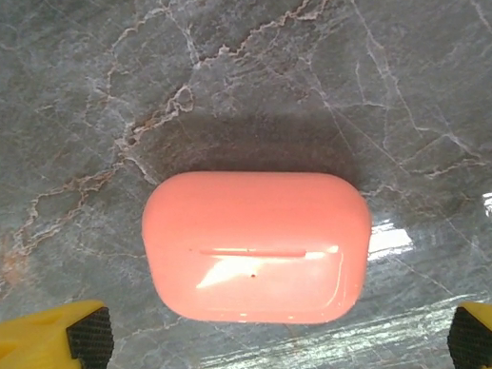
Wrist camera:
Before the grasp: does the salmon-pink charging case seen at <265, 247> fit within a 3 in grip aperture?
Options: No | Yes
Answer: Yes
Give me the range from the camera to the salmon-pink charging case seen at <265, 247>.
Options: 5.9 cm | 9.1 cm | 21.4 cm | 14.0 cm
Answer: 9.1 cm
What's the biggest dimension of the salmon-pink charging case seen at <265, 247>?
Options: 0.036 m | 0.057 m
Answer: 0.057 m
